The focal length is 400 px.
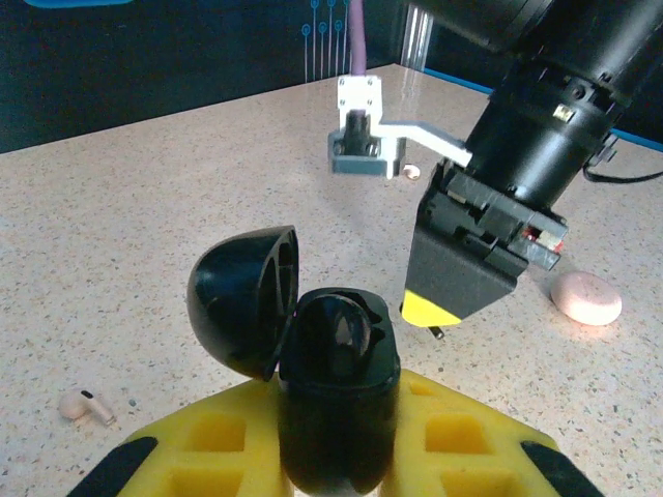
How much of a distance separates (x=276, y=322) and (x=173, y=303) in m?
0.261

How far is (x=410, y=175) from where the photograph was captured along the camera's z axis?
468 millimetres

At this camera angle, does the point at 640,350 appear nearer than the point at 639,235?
Yes

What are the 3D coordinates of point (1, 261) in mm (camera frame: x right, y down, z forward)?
(-273, 11, 330)

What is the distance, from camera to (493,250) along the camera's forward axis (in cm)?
20.1

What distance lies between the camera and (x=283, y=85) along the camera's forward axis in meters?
0.691

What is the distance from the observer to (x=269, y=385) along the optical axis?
3.08 inches

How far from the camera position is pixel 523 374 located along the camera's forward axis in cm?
27.1

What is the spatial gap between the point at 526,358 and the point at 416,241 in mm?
144

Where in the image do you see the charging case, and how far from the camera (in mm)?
[337, 404], 56 mm

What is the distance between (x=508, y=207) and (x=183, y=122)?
0.505 m

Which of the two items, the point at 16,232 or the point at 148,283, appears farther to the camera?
the point at 16,232

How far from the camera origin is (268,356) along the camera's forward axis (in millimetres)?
63

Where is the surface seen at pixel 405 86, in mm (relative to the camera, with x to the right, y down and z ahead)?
(135, -295, 733)

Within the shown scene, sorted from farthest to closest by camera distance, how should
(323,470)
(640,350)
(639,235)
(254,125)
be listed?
1. (254,125)
2. (639,235)
3. (640,350)
4. (323,470)

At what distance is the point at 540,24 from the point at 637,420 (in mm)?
240

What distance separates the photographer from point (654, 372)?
0.909 ft

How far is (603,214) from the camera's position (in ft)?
1.412
